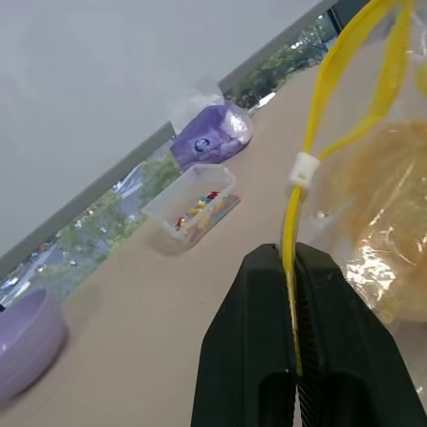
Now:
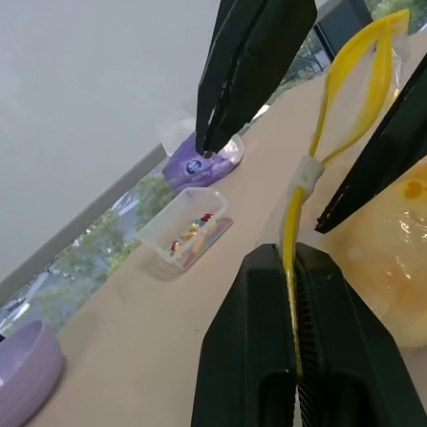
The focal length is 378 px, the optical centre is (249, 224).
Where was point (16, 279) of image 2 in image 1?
[19, 251]
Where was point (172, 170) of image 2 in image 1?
[180, 148]
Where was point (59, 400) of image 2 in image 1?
[61, 368]
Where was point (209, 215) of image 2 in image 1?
[216, 193]
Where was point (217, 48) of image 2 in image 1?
moved
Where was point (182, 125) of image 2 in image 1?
[192, 103]
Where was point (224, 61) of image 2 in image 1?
moved
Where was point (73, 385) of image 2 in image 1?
[75, 354]
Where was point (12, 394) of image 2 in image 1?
[15, 360]
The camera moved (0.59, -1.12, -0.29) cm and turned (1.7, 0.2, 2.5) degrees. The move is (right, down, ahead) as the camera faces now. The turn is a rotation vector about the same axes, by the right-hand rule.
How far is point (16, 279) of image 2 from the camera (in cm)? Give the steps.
Same point in image 1: (19, 251)
Lens distortion: too large to triangulate
Depth ≈ 63.5 cm
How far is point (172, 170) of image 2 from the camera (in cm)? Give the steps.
Same point in image 1: (180, 148)
Lens distortion: small
With the camera's turn undone = (180, 148) rotated by (-1.7, -0.2, -2.5) degrees = (176, 163)
Parallax in y = 163 - 170 = -7 px, too small to triangulate
Depth ≈ 57.2 cm
